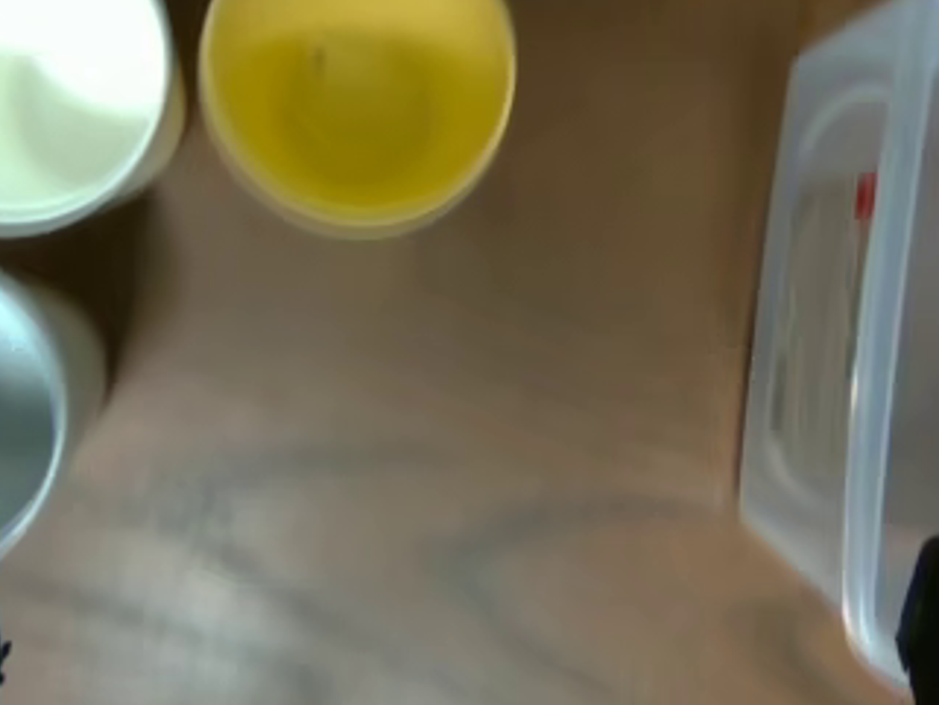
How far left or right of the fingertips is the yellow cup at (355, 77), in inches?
1.0 inches left
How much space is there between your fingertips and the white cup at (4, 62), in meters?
0.250 meters
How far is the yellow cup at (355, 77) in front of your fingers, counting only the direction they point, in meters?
0.229 meters
